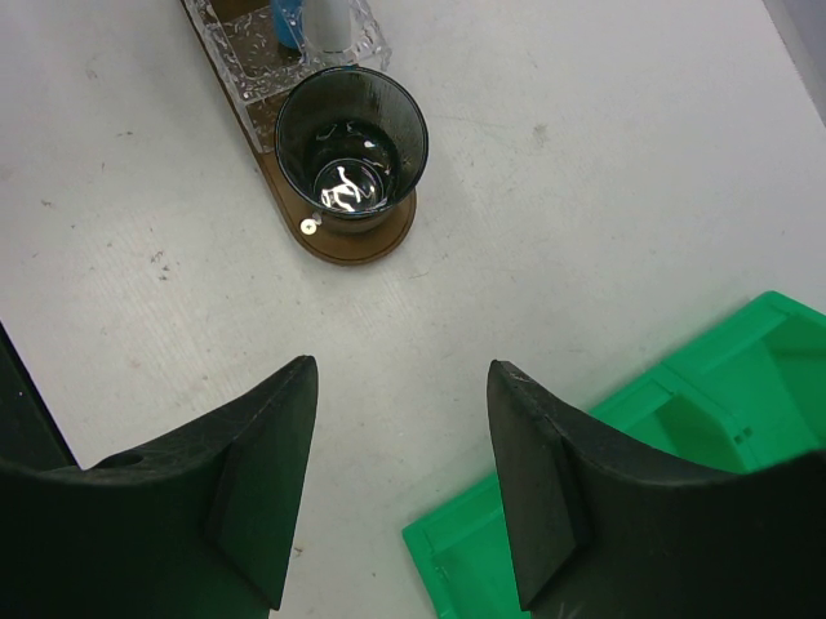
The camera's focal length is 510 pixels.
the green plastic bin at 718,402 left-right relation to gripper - right
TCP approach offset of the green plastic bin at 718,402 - 99 mm
